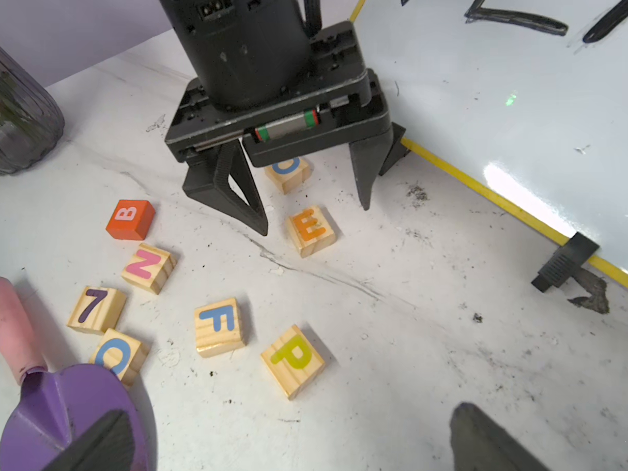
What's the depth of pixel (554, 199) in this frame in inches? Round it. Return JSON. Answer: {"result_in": 9}
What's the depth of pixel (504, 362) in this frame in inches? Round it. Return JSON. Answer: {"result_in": 9}
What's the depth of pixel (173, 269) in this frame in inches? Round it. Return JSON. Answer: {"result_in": 11}
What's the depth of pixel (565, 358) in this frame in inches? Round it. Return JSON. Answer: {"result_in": 9}
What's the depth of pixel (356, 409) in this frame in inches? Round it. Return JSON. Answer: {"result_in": 8}
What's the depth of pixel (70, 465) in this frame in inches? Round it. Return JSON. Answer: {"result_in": 3}
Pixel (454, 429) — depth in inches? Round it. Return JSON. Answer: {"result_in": 4}
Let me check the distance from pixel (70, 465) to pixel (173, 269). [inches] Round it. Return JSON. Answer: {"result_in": 8}
